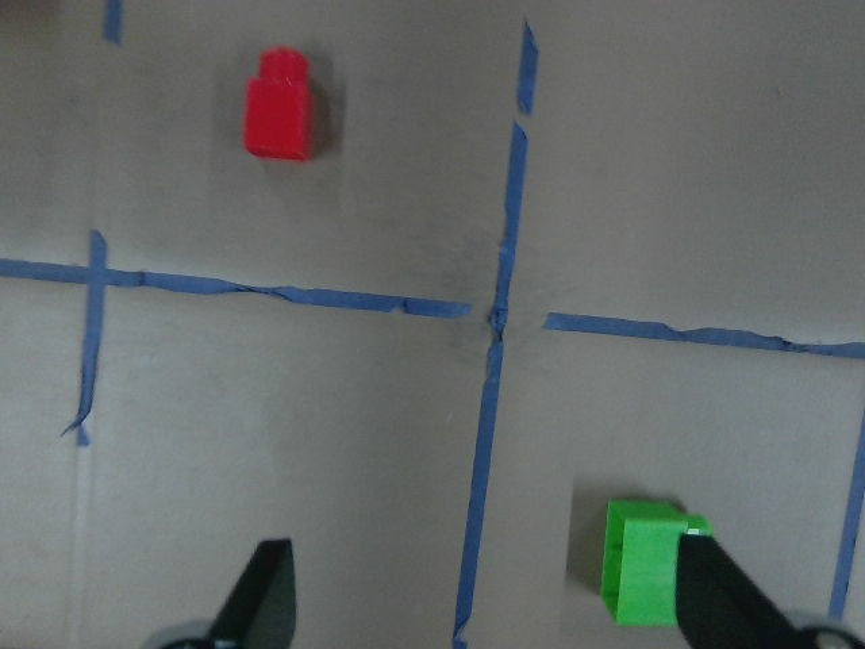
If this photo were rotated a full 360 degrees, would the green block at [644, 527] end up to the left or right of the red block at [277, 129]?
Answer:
Right.
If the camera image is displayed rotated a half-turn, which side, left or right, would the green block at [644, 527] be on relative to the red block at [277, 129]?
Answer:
Left.
